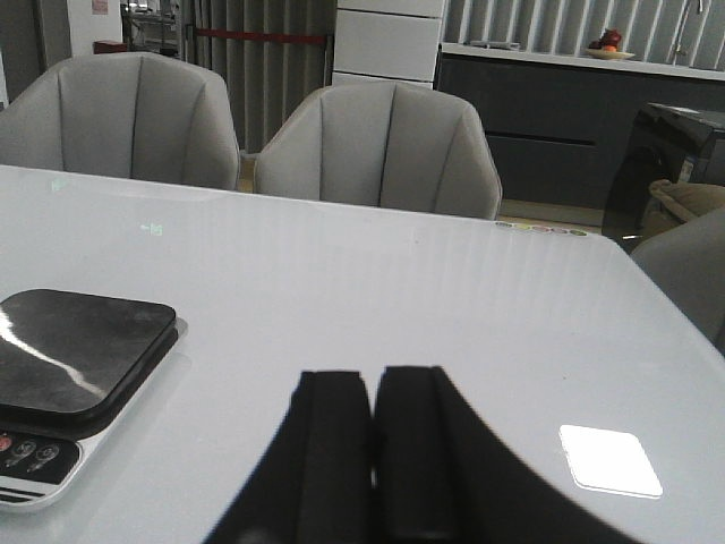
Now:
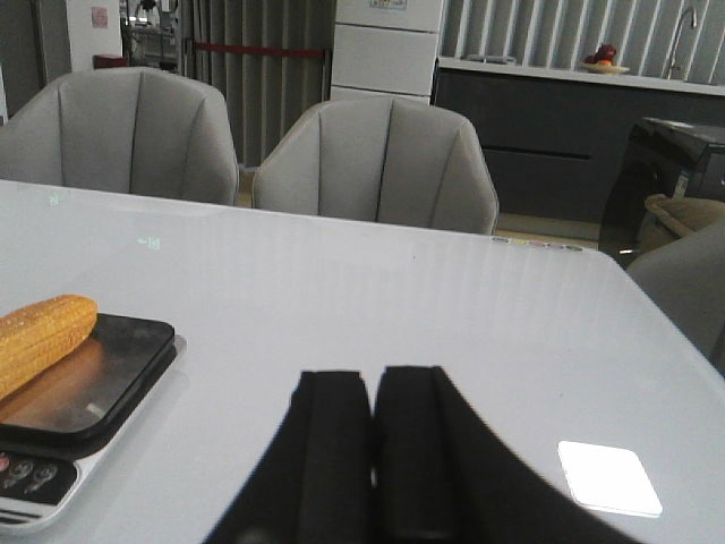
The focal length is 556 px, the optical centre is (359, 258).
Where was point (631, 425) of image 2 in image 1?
[633, 408]
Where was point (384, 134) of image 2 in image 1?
[386, 119]
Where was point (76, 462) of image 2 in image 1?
[78, 442]
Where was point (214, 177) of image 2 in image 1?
[215, 162]
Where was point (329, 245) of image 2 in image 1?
[330, 230]
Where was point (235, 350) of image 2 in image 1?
[236, 334]
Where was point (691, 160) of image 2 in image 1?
[696, 145]
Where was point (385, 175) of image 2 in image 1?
[387, 160]
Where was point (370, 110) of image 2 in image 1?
[373, 95]
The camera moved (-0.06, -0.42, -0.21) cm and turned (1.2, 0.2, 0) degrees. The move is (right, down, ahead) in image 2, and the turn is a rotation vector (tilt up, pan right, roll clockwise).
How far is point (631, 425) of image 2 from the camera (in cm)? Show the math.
Same point in image 1: (633, 408)
Lens distortion: small
Corrected for the turn = (633, 408) rotated by (-1.2, -0.2, 0) degrees = (632, 420)
Disparity in y = 420 - 425 = -5 px, too small to triangulate
Estimated depth: about 46.1 cm
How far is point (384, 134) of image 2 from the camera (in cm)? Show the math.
Same point in image 1: (386, 119)
Lens distortion: small
Corrected for the turn = (386, 119) rotated by (-1.2, -0.2, 0) degrees = (384, 131)
Disparity in y = 131 - 134 = -3 px, too small to triangulate
Estimated depth: about 118.2 cm
